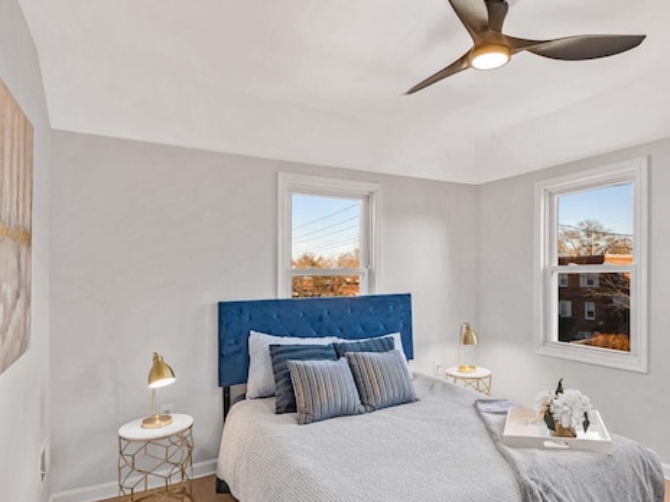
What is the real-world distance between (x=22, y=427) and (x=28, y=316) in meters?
0.47

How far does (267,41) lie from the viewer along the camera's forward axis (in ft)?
8.40

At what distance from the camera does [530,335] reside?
380cm

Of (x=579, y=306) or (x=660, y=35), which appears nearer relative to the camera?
(x=660, y=35)

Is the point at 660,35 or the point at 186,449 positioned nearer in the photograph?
the point at 660,35

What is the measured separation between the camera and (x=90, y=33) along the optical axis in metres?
2.60

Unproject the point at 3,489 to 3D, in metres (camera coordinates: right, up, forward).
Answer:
(-1.18, -0.86, 1.78)

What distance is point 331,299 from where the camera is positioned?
11.9 ft

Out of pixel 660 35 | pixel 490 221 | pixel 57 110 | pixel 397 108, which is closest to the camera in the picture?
pixel 660 35

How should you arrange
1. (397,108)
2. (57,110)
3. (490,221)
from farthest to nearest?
(490,221)
(397,108)
(57,110)

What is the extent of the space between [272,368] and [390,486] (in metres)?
1.48

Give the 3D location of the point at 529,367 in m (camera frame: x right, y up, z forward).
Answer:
(1.66, -0.99, 3.80)

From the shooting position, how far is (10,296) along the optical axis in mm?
1847

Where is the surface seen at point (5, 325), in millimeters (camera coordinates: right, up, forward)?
(-1143, -264, 1757)

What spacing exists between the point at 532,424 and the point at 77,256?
9.04ft

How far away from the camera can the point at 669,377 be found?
9.23 ft

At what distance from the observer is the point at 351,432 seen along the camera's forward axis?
2.40m

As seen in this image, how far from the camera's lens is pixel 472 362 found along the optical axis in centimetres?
431

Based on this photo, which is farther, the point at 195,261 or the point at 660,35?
the point at 195,261

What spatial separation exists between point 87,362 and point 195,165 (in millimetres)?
1420

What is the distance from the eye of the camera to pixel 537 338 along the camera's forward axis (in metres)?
3.74

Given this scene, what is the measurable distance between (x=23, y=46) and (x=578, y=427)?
3089mm

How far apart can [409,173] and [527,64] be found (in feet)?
4.86
